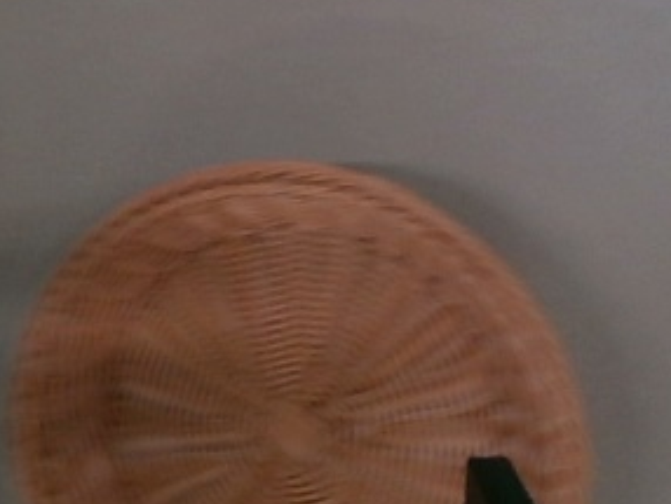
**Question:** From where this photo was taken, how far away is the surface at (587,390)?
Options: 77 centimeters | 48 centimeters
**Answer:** 48 centimeters

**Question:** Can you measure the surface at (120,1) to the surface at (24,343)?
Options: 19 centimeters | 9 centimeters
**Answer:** 19 centimeters

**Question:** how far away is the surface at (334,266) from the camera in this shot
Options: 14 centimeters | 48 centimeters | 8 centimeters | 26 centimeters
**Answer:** 48 centimeters

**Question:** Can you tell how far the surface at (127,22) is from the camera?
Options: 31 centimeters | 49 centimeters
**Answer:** 49 centimeters

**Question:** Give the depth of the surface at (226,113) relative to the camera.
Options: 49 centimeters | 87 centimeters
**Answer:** 49 centimeters

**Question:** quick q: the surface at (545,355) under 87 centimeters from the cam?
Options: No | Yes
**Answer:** Yes

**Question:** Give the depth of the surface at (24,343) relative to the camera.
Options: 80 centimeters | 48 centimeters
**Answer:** 48 centimeters

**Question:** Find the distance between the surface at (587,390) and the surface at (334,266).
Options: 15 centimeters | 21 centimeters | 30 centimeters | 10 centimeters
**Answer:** 15 centimeters

